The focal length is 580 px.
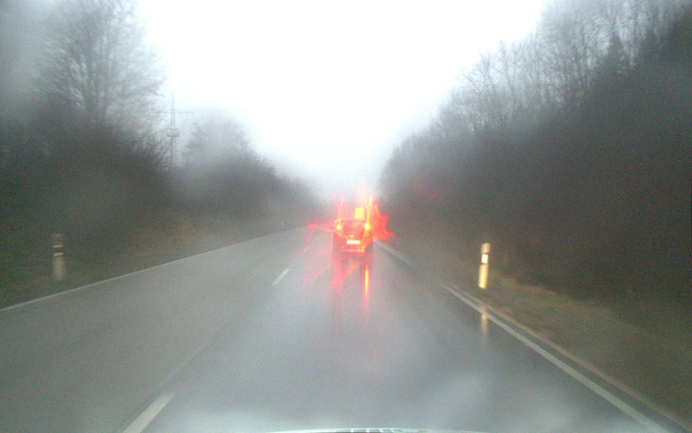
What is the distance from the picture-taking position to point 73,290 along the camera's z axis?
38.2ft

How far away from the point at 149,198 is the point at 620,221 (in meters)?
25.2

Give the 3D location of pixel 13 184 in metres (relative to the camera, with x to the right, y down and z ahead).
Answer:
(-11.66, -0.94, 20.09)

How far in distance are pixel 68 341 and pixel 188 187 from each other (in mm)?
35458

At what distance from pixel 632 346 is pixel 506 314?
2.61 metres

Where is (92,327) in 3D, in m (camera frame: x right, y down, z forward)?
(-3.56, 1.49, 7.97)

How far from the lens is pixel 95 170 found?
25446mm

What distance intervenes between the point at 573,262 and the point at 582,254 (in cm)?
64

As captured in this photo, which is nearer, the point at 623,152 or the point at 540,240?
the point at 623,152

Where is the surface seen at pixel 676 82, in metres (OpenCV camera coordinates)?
(7.99, -3.05, 14.31)

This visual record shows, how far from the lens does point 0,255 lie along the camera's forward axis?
1515cm

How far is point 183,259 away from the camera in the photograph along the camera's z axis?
1987cm

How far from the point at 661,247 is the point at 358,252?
11.8 meters

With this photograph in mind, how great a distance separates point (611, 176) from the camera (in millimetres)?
15485

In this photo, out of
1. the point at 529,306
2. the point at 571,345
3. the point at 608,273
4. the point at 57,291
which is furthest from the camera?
the point at 608,273

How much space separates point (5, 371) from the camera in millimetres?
5639

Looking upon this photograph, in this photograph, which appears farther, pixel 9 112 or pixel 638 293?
pixel 9 112

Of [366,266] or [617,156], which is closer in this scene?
[617,156]

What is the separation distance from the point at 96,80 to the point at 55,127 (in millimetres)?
13662

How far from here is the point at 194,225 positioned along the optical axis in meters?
37.2

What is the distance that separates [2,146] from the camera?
19.2m

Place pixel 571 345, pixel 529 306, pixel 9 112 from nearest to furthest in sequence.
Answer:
pixel 571 345, pixel 529 306, pixel 9 112

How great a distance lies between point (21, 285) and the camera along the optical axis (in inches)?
489
